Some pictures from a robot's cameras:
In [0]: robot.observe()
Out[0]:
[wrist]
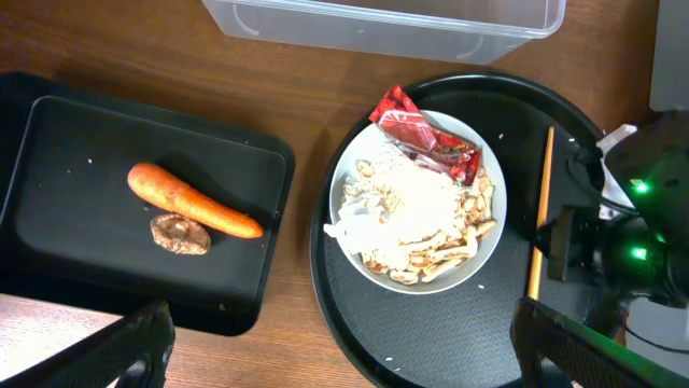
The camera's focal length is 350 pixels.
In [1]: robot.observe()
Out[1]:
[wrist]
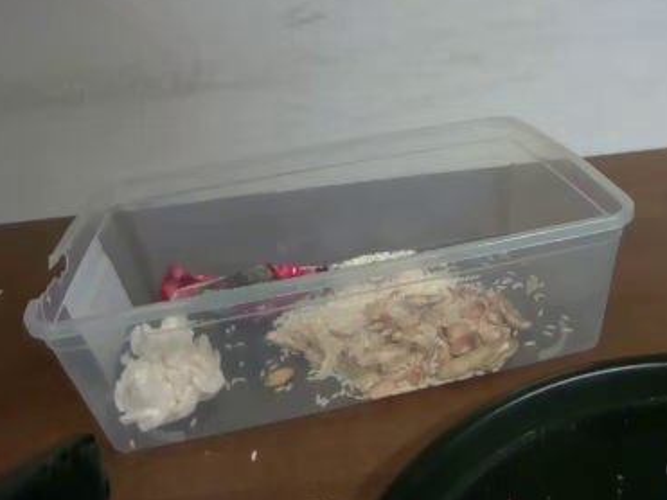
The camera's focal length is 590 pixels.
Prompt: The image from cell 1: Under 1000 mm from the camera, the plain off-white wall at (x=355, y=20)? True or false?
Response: True.

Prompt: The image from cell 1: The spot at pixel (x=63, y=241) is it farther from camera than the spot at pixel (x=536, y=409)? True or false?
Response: True.

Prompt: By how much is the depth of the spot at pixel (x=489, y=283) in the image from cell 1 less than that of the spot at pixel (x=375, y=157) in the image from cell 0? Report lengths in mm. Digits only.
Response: 67

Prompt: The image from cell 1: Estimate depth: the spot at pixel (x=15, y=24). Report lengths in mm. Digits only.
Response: 571

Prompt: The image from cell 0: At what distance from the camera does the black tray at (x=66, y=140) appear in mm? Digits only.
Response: 338

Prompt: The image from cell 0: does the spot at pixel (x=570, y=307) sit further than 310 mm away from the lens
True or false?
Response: True.

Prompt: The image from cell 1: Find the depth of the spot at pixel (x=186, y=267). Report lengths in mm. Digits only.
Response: 456

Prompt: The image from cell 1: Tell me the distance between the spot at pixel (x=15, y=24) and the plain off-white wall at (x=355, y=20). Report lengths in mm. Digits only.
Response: 314

